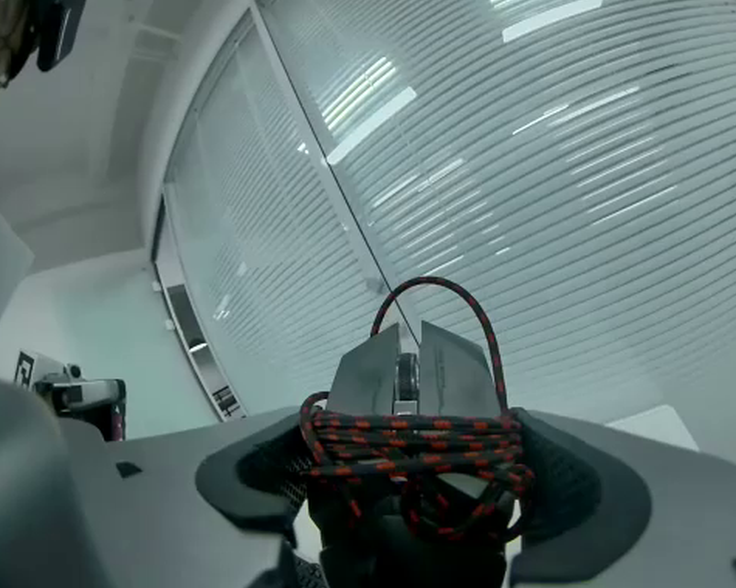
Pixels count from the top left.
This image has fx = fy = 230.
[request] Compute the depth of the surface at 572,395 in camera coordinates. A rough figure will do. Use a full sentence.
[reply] The surface at 572,395 sits 33 cm from the camera.
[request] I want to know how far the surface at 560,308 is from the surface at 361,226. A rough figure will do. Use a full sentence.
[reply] Measured point to point, the surface at 560,308 and the surface at 361,226 are 43 cm apart.
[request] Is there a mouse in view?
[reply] yes
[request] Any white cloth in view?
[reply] no
